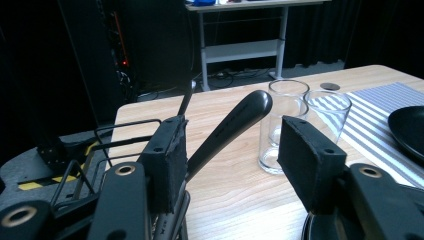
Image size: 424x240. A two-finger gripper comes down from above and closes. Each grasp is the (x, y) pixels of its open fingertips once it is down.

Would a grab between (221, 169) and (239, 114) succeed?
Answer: Yes

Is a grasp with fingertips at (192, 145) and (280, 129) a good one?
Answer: Yes

